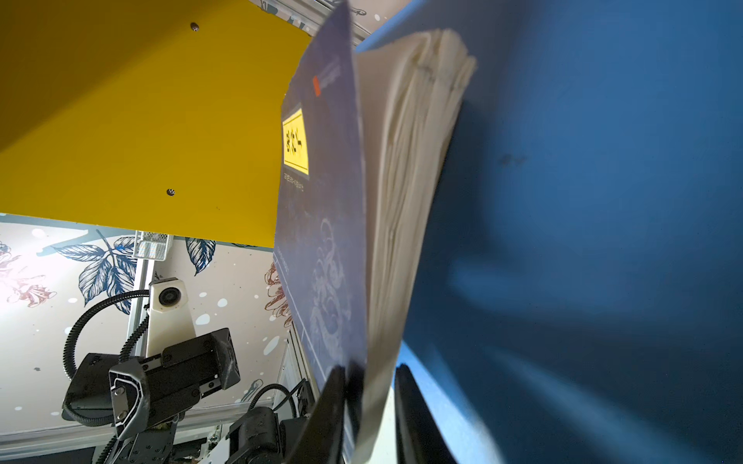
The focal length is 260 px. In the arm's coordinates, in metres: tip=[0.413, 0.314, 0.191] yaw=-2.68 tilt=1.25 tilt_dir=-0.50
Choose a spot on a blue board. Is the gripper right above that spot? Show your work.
Blue board: pixel (576, 314)
Where the gripper would land: (432, 373)
Gap right in the image ≈ 0.059 m
Gap up in the image ≈ 0.015 m
Image right, in the arm's axes = (cos(yaw), sin(yaw)) = (cos(-2.68), sin(-2.68)) = (-0.895, -0.445)
Image up, in the arm's axes = (-sin(yaw), cos(yaw)) = (0.445, -0.895)
Move = gap right · image right + gap up · image up = 0.059 · (-0.895, -0.445) + 0.015 · (0.445, -0.895) = (-0.046, -0.040) m
Goal = tip + move = (0.413, 0.314) + (-0.046, -0.040) = (0.367, 0.274) m
Length of the move = √((-0.046)² + (-0.040)²) = 0.061 m
Lined up (within 0.02 m)? 0.061 ≥ 0.02, so no
